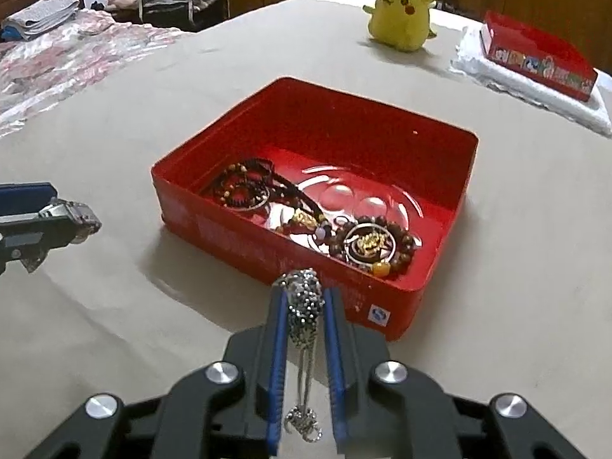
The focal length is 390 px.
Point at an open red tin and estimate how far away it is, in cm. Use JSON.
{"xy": [233, 228], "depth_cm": 29.6}
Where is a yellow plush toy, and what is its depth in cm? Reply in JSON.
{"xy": [400, 11], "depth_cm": 67.2}
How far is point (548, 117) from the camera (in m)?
0.584
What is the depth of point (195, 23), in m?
2.289
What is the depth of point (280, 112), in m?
0.477
